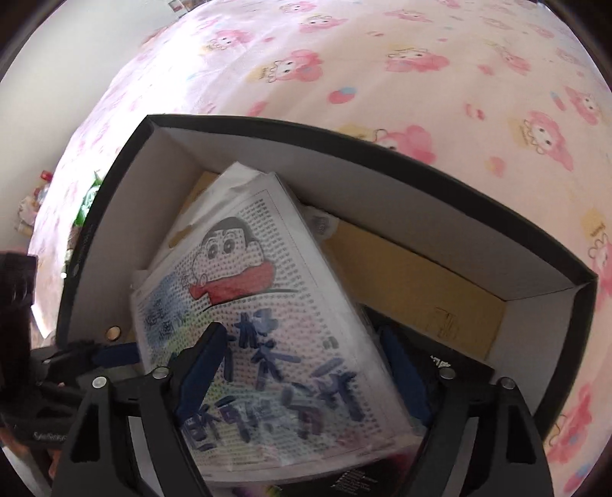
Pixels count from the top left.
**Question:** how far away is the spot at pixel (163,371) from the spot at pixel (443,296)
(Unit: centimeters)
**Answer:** 15.1 centimeters

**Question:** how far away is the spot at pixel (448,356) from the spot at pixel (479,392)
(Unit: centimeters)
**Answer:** 5.6 centimeters

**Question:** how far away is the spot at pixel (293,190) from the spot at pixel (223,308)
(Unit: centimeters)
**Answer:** 8.5 centimeters

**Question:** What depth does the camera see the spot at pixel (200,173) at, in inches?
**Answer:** 7.7 inches

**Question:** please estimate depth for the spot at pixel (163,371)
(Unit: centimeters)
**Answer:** 6.7 centimeters

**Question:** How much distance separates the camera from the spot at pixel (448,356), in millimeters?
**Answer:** 103 millimeters

